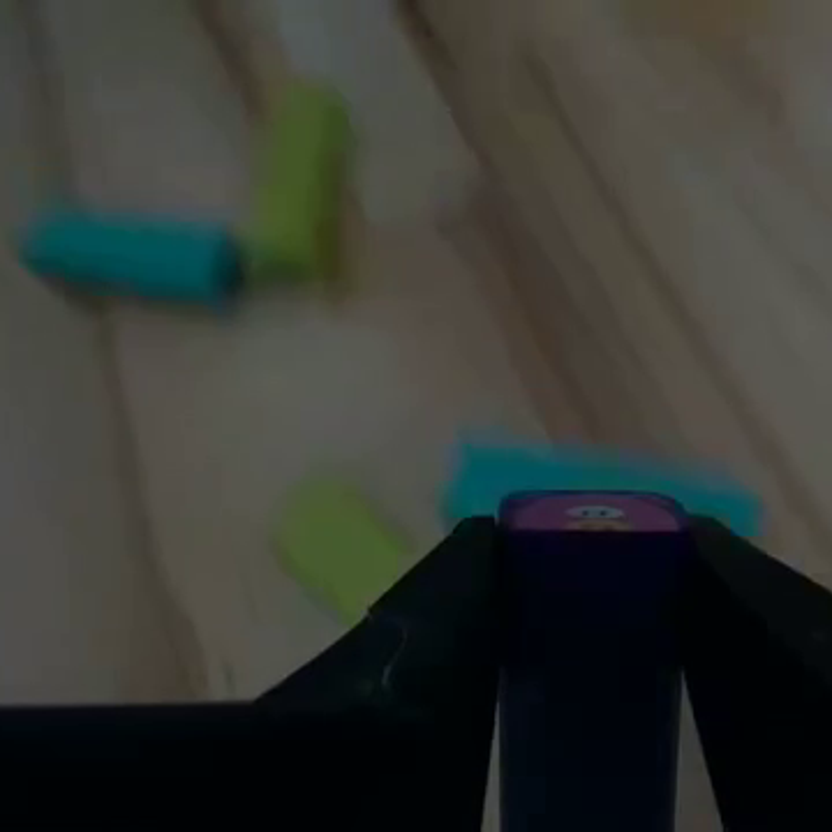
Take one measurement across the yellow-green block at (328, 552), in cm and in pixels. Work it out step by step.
Actual span ≈ 2.6 cm
Opposite edges: (300, 582), (373, 508)
Apparent span = √((373 - 300)² + (582 - 508)²) = 104 px
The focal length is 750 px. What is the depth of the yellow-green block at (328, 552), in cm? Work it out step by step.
Distance = focal length · actual span / apparent span = 750 · 2.6 / 104 = 18.8 cm
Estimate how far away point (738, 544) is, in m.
0.09
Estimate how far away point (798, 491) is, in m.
0.19
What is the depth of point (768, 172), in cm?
23.1
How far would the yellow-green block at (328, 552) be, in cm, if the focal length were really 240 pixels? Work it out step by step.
Distance = focal length · actual span / apparent span = 240 · 2.6 / 104 = 6.0 cm
